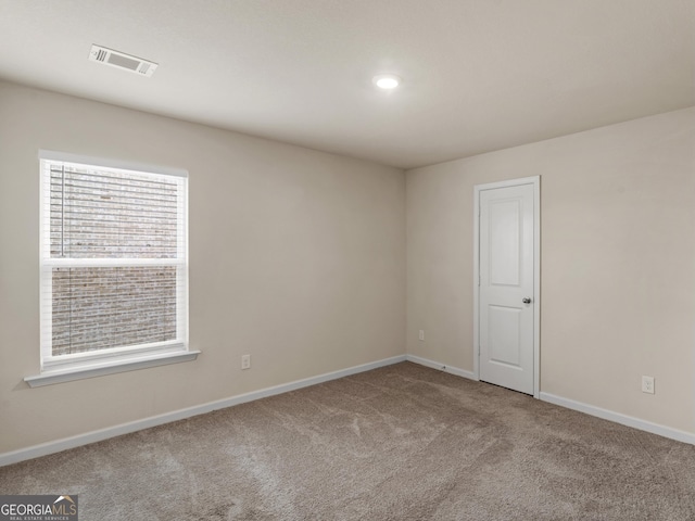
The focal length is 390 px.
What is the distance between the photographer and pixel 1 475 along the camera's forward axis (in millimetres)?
2389

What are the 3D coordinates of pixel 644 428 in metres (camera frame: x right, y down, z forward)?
(2.29, 1.29, 3.04)

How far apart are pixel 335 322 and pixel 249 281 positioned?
1.14 m

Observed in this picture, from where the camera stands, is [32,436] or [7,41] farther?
[32,436]

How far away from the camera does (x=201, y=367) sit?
3.35 m

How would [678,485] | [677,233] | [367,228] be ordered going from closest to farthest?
[678,485], [677,233], [367,228]

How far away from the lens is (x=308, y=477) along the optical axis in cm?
242

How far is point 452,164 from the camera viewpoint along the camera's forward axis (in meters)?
4.48

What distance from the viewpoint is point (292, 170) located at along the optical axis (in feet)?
12.9

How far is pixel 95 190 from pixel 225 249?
1.05 meters

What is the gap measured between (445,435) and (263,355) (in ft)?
5.82

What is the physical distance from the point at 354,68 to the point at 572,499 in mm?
2721

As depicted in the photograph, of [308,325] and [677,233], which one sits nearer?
[677,233]

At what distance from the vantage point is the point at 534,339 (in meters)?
3.74

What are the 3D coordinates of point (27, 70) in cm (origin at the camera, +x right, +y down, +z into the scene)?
(-189, -113, 233)

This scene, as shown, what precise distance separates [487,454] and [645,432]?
1.37 m

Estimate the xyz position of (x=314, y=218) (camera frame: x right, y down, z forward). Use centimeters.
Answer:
(-35, -44, 412)

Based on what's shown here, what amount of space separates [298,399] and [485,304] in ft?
7.10

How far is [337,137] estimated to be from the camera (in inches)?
143

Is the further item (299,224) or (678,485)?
(299,224)

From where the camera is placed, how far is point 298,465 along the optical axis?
2.55m

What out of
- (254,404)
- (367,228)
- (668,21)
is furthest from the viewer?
(367,228)

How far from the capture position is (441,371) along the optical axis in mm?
4570
